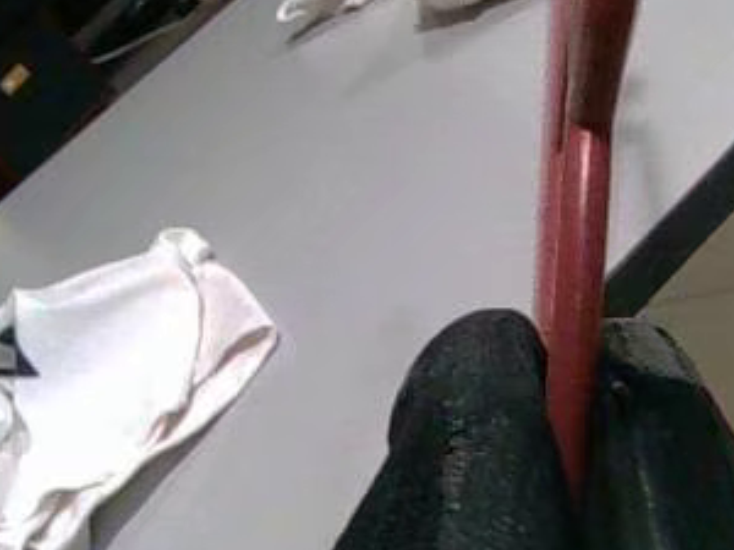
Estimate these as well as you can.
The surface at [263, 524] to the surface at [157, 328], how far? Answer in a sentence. The direct distance between the surface at [263, 524] and the surface at [157, 328] works out to 140 millimeters.
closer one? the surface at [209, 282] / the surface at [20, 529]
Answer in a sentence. The surface at [209, 282] and the surface at [20, 529] differ in depth, and the closer of them is the surface at [20, 529].
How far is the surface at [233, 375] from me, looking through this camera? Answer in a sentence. From where the picture was taken, the surface at [233, 375] is about 367 millimeters away.
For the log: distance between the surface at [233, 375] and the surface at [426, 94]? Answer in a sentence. Between the surface at [233, 375] and the surface at [426, 94], the distance is 169 millimeters.
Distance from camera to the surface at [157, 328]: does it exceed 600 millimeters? No
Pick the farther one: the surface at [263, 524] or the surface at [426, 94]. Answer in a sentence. Measured from the camera, the farther of the surface at [263, 524] and the surface at [426, 94] is the surface at [426, 94].
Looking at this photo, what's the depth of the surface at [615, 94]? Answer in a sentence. Looking through the camera, the surface at [615, 94] is about 70 millimeters away.
